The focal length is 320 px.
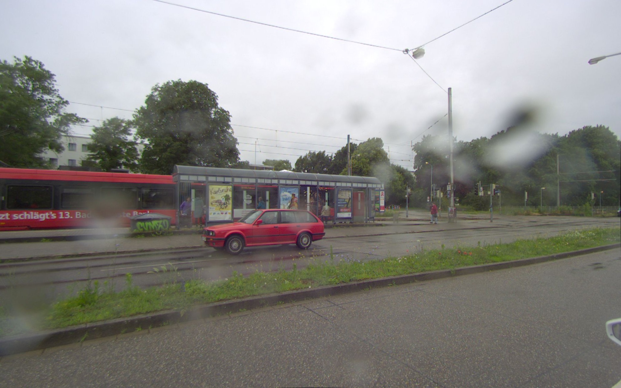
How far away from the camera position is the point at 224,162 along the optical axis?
4612 centimetres

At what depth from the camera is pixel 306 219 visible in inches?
450

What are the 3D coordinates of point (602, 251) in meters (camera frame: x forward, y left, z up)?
(9.30, -8.45, -1.54)

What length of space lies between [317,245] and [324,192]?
817 centimetres

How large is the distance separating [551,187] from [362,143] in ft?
127

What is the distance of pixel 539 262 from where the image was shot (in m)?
7.44

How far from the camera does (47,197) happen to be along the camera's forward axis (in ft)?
55.3

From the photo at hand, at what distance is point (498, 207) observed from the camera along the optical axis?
185 ft

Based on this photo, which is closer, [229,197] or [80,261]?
[229,197]

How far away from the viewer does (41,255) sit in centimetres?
965

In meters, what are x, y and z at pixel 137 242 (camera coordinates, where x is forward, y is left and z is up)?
(11.67, 6.42, -1.64)

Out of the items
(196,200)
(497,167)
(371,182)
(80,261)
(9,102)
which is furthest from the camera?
(497,167)

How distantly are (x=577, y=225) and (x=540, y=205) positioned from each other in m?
50.3

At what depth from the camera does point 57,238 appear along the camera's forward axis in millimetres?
12196

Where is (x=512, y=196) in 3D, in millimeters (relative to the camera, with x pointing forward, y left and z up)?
(64657, -40579, -31)

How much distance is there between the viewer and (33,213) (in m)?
16.5

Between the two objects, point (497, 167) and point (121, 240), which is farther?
point (497, 167)

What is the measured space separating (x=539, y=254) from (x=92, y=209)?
20581 mm

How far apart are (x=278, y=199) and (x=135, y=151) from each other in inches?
1786

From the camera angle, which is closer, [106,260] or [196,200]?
[196,200]

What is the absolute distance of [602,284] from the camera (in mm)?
9318

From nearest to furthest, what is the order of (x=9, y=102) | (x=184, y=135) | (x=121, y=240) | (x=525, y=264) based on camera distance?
(x=525, y=264)
(x=121, y=240)
(x=9, y=102)
(x=184, y=135)

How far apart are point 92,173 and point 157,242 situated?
9.26 metres
